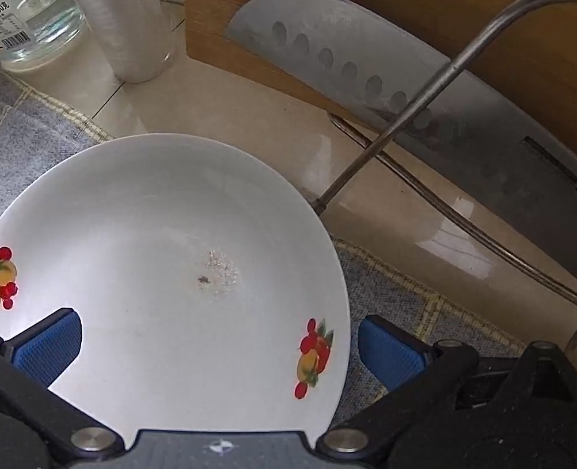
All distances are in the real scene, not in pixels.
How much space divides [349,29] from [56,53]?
25.7 cm

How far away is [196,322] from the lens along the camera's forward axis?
0.185m

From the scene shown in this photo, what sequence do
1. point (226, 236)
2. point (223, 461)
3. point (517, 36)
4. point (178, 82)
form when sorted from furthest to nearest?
point (178, 82) → point (226, 236) → point (517, 36) → point (223, 461)

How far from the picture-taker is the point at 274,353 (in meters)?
0.174

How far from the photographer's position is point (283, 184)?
0.176m

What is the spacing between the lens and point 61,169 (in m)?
0.191

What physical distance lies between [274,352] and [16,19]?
275 mm

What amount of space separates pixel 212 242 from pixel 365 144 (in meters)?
0.082

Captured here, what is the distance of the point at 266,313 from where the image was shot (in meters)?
0.182

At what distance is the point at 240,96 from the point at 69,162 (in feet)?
0.348

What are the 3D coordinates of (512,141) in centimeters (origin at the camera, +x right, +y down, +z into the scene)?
(7.2, -2.8, 12.0)

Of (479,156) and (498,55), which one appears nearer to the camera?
(498,55)

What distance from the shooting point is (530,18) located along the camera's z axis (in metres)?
0.096

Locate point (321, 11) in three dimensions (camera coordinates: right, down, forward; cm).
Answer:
(1.3, -7.1, 12.5)

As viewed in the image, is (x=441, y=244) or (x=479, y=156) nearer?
(x=479, y=156)

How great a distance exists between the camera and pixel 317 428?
0.139 m

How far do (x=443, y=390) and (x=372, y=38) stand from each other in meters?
0.103

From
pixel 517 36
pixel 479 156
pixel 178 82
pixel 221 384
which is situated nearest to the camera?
pixel 517 36

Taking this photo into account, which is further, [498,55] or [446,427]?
[498,55]

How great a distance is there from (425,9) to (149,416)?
0.622 ft

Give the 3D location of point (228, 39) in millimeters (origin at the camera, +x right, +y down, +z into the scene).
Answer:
(-23, -81, 164)

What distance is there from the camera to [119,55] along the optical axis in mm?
235

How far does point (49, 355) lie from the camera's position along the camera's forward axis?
101 mm
